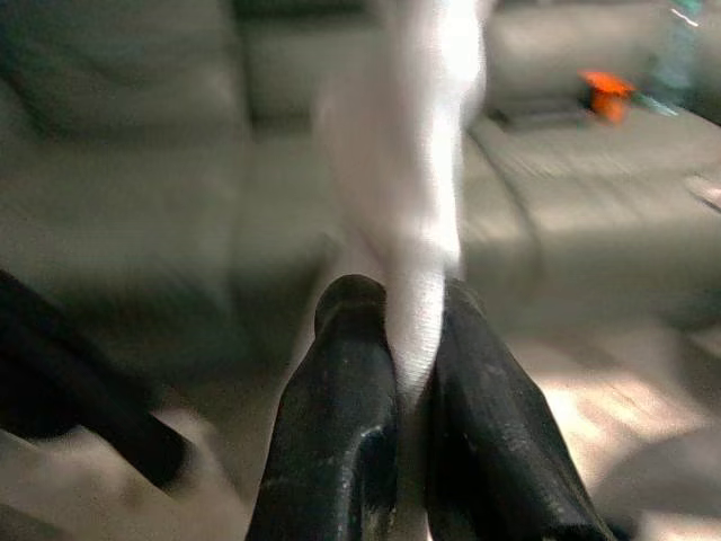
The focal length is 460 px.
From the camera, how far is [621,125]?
1.037 meters

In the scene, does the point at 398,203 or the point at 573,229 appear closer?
the point at 398,203

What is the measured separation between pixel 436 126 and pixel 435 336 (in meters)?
0.032

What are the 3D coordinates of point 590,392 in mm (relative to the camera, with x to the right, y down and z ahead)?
(425, 228, 861)

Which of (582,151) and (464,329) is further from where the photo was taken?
(582,151)

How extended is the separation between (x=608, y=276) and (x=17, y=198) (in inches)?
44.49

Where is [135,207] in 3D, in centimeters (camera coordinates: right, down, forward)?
(-41.7, -11.6, 82.5)

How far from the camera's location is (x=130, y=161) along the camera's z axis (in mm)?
927

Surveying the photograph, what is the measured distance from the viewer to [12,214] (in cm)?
81.1

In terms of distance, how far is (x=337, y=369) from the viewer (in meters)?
0.061

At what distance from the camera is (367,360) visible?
6.2cm

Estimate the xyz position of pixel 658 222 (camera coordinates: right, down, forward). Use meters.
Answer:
(0.539, -0.091, 0.837)

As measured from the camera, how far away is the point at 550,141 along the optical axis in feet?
3.196

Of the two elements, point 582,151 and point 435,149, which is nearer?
point 435,149

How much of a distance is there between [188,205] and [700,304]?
104.6cm

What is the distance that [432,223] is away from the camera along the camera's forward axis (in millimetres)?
69

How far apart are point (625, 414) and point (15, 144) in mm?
1327

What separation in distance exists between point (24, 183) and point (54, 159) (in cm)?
8.1

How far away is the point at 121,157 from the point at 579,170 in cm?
93.1

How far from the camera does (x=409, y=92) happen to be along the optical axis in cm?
6.9

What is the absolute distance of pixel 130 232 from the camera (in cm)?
79.1
